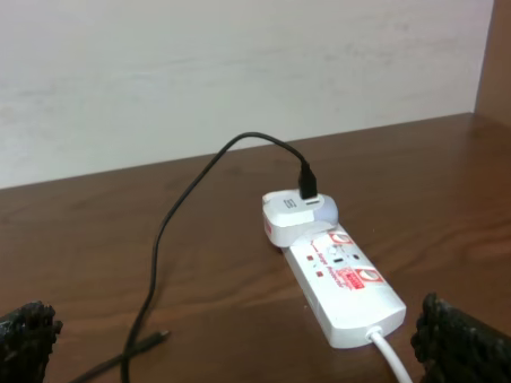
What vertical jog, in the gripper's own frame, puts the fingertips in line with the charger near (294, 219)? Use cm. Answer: Move the gripper 8.4 cm down.
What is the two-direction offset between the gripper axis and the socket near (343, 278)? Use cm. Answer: Go 9.3 cm to the right and 11.0 cm down.
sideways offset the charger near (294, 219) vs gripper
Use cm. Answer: About 6.0 cm to the right, I think.
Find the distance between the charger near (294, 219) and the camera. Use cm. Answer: Maybe 33.8 cm.
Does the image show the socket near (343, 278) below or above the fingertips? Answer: In the image, the socket near (343, 278) is above the fingertips.
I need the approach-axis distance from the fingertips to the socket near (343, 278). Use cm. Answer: 17.5 cm along the approach axis.
